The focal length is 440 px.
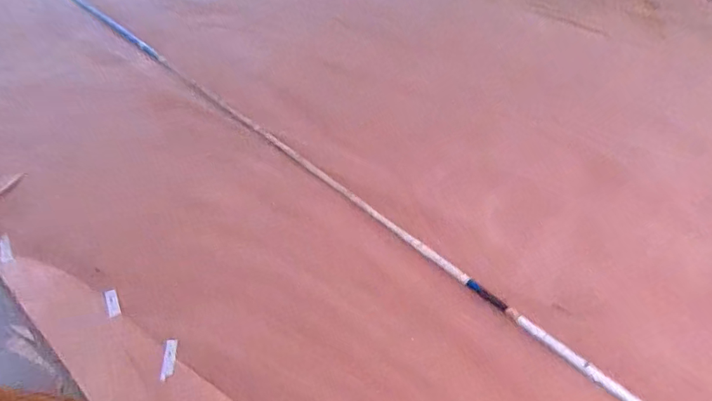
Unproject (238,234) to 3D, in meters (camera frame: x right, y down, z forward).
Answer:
(-0.181, 0.052, 0.682)

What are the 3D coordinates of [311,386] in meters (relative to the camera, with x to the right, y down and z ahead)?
(-0.050, 0.211, 0.500)

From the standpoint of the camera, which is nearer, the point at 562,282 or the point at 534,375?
the point at 534,375

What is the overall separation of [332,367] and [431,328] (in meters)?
0.13

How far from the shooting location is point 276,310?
1.872ft

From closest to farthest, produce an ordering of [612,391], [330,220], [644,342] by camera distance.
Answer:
[612,391] < [644,342] < [330,220]

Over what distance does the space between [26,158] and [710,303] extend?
1.19 metres

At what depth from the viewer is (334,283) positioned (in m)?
0.59

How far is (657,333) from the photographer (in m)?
0.54

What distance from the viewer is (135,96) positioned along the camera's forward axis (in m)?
0.95

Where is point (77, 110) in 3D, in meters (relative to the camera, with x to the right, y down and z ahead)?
(-0.602, -0.194, 0.955)

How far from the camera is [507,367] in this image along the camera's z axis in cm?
51.2

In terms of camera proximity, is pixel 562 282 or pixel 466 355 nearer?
pixel 466 355

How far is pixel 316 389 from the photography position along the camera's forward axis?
49.8 centimetres

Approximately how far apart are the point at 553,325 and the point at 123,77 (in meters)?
1.03

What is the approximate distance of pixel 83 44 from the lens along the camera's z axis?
1094 millimetres

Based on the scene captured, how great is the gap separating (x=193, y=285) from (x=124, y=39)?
0.78m

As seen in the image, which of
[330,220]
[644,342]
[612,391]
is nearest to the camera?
[612,391]

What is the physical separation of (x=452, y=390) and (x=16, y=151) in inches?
37.30

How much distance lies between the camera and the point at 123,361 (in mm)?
535

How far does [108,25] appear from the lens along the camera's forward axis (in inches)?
44.92

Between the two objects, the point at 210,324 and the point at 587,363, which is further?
the point at 210,324

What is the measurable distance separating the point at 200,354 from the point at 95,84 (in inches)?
31.96
